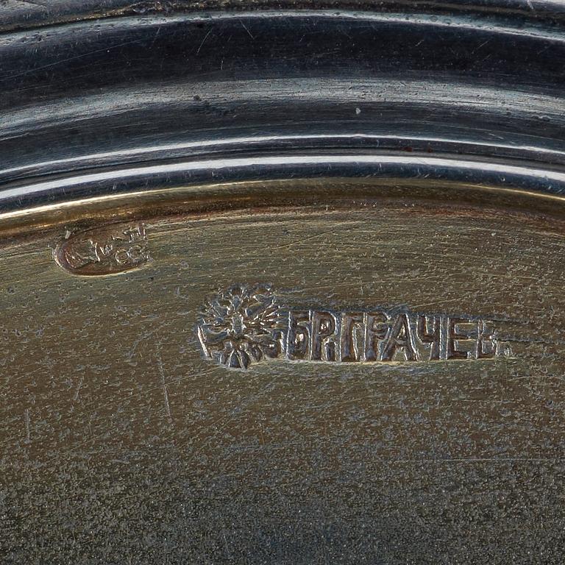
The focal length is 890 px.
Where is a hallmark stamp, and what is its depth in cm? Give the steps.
Location: (336, 333)
Edges: (199, 324), (508, 346)
Size in the image = √((508 − 199)² + (346 − 324)²) = 310 px
True size ≈ 1.2 cm
Distance = focal length × true size / size in the image = 890 × 1.2 / 310 = 3.4 cm
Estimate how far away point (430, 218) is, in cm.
3.5
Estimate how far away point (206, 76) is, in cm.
3.5
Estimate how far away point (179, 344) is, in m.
0.04
